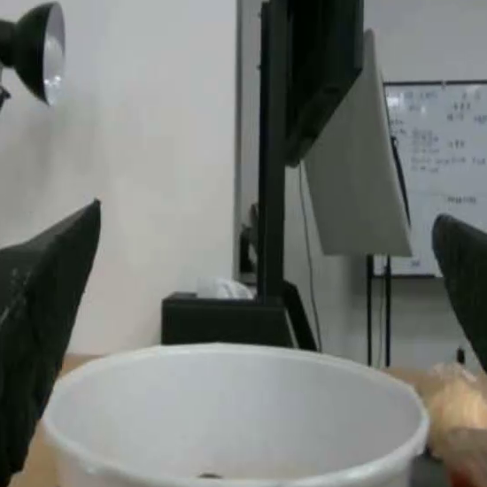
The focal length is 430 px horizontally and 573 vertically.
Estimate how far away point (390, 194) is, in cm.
171.7
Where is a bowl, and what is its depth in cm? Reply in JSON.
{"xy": [232, 422], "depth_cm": 36.5}
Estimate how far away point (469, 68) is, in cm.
278.2
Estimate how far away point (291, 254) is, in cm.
296.8
